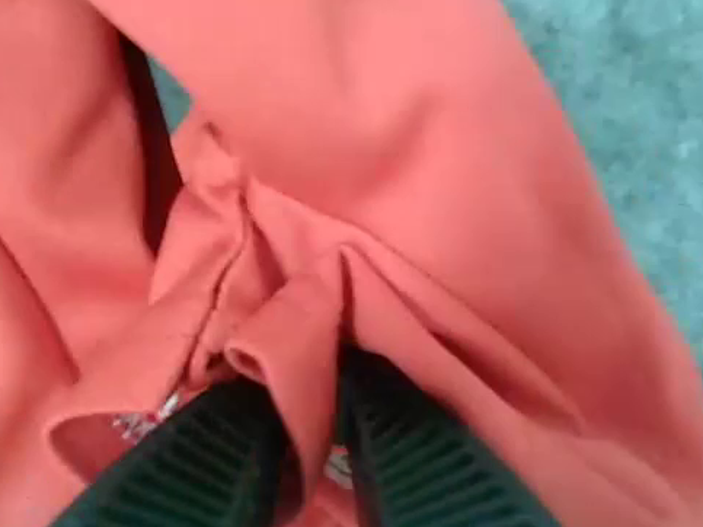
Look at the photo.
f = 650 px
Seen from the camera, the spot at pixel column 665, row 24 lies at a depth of 6.0 inches.
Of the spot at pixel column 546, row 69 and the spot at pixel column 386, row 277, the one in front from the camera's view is the spot at pixel column 386, row 277.
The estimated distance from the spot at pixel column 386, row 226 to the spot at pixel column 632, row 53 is 3.0 inches.
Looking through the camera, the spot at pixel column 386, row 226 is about 4.9 inches away.
